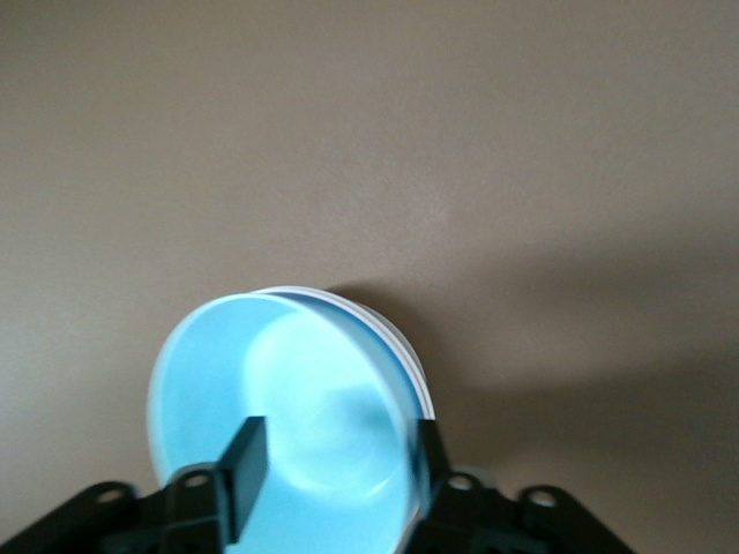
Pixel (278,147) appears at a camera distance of 235 millimeters.
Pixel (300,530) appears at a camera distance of 200 millimeters.
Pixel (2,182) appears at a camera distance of 296 millimeters.
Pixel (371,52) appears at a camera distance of 217 millimeters.
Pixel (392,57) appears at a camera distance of 214 millimeters.
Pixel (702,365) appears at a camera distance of 185 millimeters.
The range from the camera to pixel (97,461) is 287 millimeters.
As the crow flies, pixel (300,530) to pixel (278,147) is 187 millimeters.
